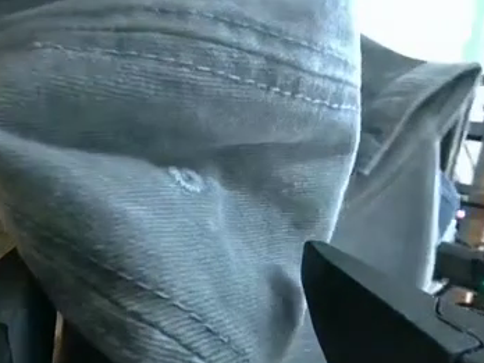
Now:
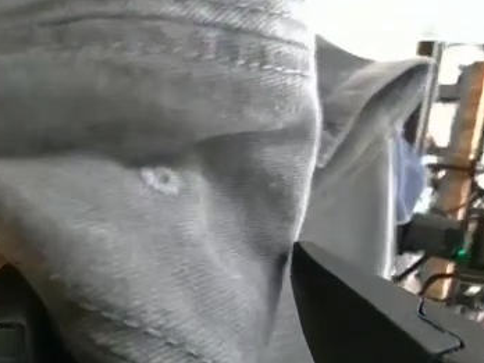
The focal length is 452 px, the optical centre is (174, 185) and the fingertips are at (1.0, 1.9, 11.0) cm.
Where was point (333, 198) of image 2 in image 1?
[375, 203]
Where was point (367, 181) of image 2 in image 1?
[413, 185]
